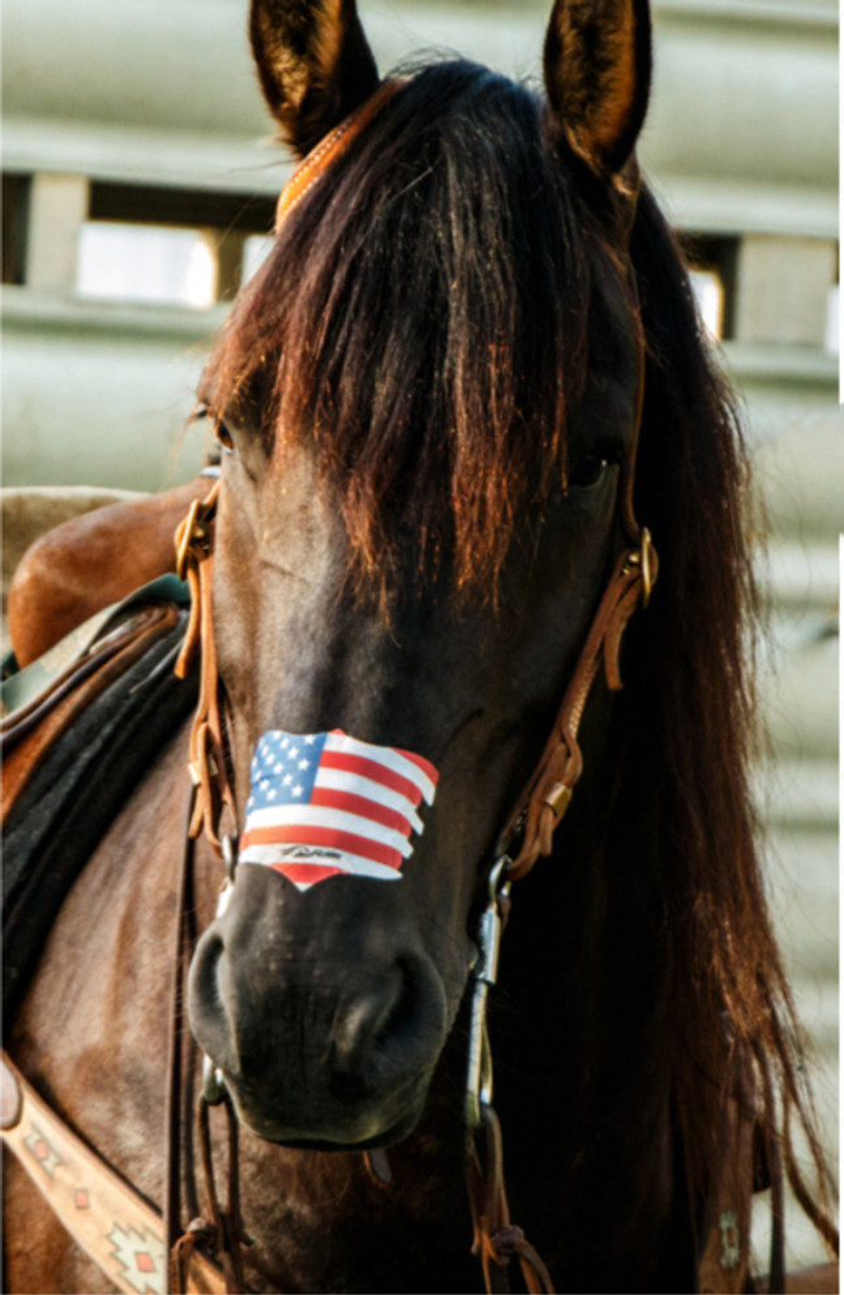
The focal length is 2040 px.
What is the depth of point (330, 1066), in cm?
95.1
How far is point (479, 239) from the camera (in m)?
1.064
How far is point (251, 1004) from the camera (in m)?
0.956
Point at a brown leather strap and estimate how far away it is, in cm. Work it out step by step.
Pixel: (210, 682)
Endpoints: (195, 502), (221, 854)
Size in the image = sqrt((221 - 195)^2 + (854 - 502)^2) = 353 px
Physical size ≈ 20.0 cm
Depth = focal length * physical size / size in the image = 2040 * 20.0 / 353 = 115.6 cm
